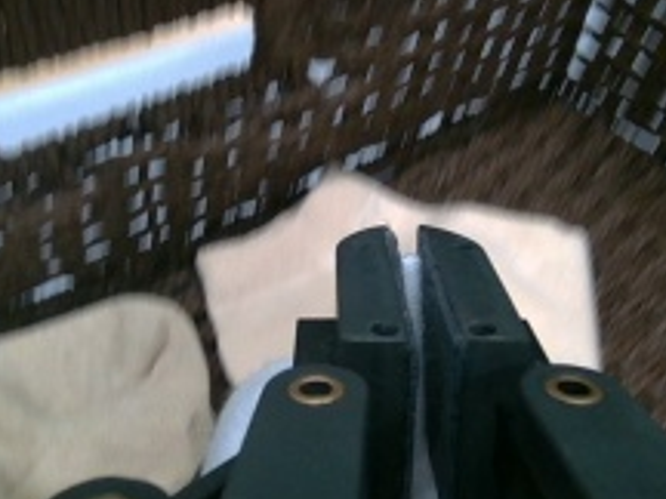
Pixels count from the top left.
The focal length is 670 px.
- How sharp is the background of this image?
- Noticeably blurred
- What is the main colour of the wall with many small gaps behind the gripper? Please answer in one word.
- Brown
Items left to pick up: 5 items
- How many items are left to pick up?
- There are 5 items left to pick up.
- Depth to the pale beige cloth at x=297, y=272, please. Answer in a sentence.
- The image puts the pale beige cloth at x=297, y=272 at a depth of 21.2cm.
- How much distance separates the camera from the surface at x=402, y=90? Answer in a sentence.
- The distance from the camera to the surface at x=402, y=90 comes out to 23.1cm.
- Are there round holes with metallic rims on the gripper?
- Yes, there are round holes with metallic rims on the gripper.
